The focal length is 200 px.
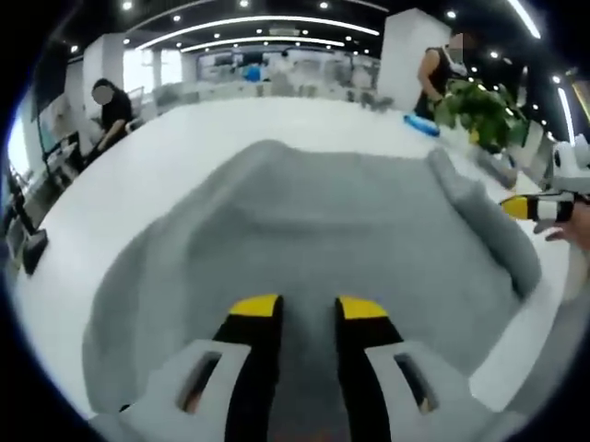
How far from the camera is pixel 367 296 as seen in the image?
135 mm

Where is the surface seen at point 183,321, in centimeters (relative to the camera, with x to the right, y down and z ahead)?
(-8.5, 7.4, 10.5)

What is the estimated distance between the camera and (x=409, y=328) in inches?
4.46

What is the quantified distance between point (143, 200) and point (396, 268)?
33.9 cm

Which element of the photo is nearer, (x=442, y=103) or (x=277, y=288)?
(x=277, y=288)

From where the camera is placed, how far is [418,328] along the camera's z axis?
112 millimetres

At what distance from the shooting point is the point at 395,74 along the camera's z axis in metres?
2.073

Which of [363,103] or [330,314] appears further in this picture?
[363,103]

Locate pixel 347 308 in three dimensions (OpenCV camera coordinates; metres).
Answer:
(0.024, 0.049, 0.097)

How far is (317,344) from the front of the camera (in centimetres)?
10.6

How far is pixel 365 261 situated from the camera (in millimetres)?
162

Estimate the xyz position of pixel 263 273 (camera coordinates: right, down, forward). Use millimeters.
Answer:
(-32, 44, 147)

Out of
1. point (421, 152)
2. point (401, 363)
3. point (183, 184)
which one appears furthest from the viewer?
point (421, 152)

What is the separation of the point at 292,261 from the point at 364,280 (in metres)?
0.060

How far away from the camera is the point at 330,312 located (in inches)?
4.84

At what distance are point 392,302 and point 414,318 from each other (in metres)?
0.024

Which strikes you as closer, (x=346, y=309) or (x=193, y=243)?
(x=346, y=309)

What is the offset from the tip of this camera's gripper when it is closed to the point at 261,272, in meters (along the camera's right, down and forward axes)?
(-0.031, -0.007, 0.023)

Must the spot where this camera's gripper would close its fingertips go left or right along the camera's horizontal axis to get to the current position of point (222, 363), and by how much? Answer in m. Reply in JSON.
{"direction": "left", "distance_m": 0.028}

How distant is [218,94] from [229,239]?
2542mm

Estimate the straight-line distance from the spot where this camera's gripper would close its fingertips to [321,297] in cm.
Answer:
2.0

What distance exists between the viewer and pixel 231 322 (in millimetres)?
81

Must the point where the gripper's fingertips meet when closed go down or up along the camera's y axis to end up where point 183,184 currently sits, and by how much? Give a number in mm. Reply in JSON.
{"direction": "up", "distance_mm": 100}

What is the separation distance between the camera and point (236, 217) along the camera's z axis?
0.180 m

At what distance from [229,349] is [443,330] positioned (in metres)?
0.154

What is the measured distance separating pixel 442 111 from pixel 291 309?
0.719m

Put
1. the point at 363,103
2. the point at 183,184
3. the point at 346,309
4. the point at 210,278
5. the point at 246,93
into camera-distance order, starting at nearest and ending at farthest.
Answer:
the point at 346,309
the point at 210,278
the point at 183,184
the point at 363,103
the point at 246,93
